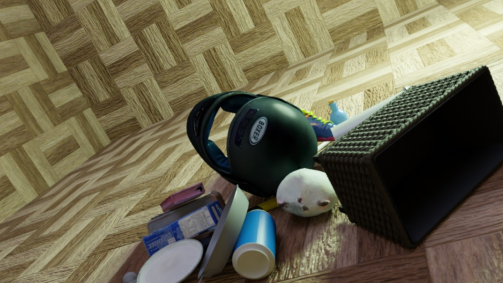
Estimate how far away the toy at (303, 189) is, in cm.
94.5
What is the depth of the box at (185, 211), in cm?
112.6
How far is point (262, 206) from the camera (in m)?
1.05
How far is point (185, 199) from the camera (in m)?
1.15
